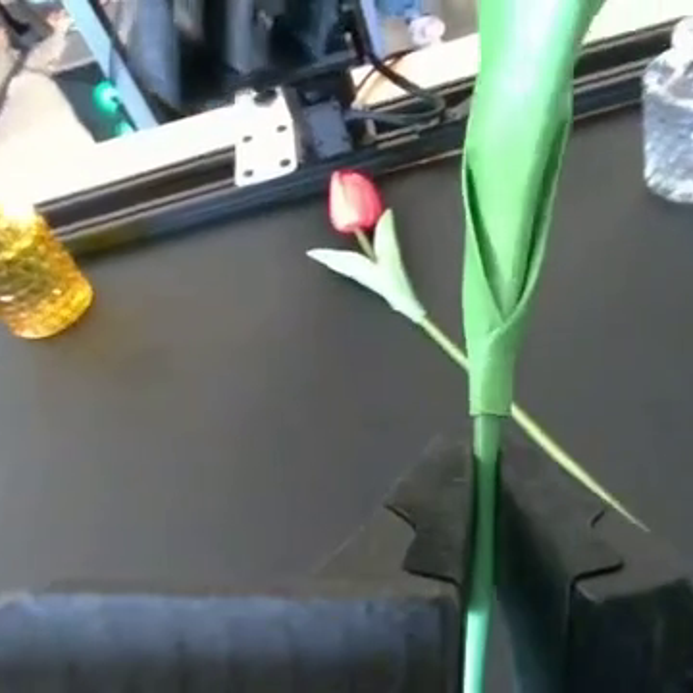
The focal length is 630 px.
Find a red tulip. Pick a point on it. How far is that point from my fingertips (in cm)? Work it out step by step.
Where the fingertips would meet: at (481, 461), depth ≈ 11.0 cm
Red tulip: at (357, 208), depth ≈ 42.9 cm
Ahead = object depth - fingertip depth = 42.9 - 11.0 = 31.9 cm
Right of the fingertips ≈ -5.6 cm
Down from the fingertips ≈ -11.7 cm
Distance = √(ahead² + right² + down²) = √(31.9² + (-5.6)² + (-11.7)²) = 34.4 cm
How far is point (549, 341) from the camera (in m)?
0.358
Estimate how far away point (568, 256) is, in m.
0.398
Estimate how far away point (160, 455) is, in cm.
36.1
